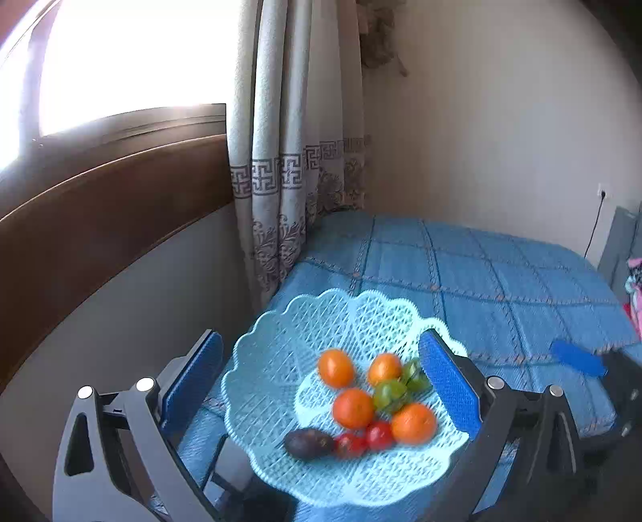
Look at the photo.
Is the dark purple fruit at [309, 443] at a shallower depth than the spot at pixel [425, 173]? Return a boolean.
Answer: true
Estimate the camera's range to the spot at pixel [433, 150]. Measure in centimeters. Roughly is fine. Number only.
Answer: 99
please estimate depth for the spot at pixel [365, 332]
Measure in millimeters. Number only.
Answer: 264
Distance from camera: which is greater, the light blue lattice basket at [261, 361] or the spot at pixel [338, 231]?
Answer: spot at pixel [338, 231]
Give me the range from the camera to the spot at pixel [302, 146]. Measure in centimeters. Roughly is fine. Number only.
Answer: 30
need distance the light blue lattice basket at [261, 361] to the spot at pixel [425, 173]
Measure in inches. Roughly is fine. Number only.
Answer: 45
